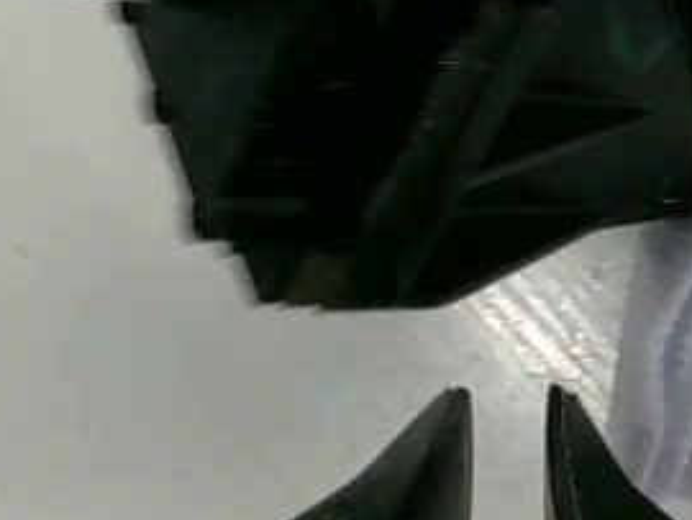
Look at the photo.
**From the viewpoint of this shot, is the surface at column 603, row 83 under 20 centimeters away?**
yep

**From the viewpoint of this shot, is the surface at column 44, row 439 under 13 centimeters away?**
nope

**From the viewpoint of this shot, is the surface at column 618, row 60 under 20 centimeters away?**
yep

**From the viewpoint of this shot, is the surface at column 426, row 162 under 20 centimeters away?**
yep

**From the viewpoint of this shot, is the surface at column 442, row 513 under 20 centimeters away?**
yep

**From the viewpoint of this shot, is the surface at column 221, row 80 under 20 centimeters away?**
yep

